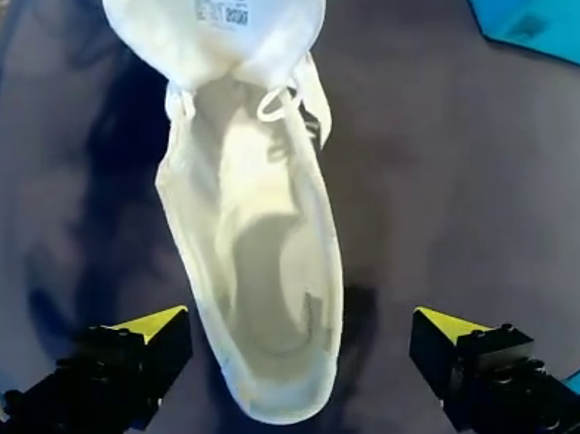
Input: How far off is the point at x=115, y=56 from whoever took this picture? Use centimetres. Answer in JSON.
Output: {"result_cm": 23.3}
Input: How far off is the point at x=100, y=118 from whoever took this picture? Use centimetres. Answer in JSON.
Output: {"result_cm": 23.1}
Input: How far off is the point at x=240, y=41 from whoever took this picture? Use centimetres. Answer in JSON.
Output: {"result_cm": 12.2}
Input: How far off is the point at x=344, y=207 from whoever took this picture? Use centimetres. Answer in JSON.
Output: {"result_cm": 23.0}
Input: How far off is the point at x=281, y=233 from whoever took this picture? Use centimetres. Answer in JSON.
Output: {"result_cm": 22.4}
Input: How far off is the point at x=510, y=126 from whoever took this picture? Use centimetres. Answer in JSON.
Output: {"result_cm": 23.4}
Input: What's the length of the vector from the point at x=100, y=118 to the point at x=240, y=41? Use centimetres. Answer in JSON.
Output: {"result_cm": 18.4}
